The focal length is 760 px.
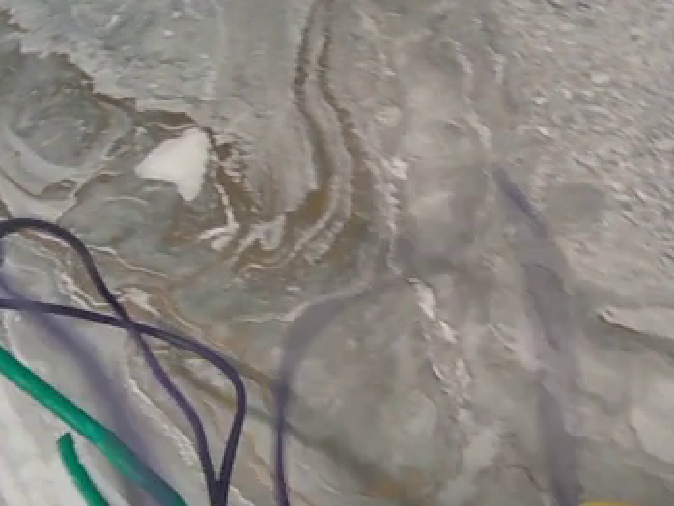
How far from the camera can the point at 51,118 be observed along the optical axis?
0.216 m

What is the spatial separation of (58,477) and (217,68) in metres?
0.106

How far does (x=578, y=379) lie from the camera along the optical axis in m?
0.130

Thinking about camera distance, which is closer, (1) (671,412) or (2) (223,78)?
(1) (671,412)

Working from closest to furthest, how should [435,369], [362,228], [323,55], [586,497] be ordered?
1. [586,497]
2. [435,369]
3. [362,228]
4. [323,55]

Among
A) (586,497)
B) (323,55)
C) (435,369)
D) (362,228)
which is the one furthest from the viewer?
(323,55)

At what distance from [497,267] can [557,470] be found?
4.1 centimetres

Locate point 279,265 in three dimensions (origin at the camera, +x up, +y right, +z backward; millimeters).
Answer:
(-3, -12, -165)

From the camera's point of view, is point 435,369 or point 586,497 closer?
point 586,497

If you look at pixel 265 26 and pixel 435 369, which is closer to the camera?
pixel 435 369

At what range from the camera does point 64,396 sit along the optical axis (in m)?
0.168

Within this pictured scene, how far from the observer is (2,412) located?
0.172 meters

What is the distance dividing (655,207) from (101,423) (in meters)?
0.120

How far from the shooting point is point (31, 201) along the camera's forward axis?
202 millimetres

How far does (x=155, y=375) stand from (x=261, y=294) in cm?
2.8

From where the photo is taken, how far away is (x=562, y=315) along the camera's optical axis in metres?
0.136

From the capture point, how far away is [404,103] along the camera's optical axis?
0.174m

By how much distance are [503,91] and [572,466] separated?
0.276 ft

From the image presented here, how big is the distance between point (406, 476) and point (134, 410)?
0.061 m

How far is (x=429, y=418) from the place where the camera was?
0.137 meters

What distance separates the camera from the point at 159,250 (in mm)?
179

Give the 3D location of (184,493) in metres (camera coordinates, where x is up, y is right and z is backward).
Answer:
(-0.046, -0.029, -0.147)

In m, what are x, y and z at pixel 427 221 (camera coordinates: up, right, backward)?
(0.007, 0.019, -0.157)
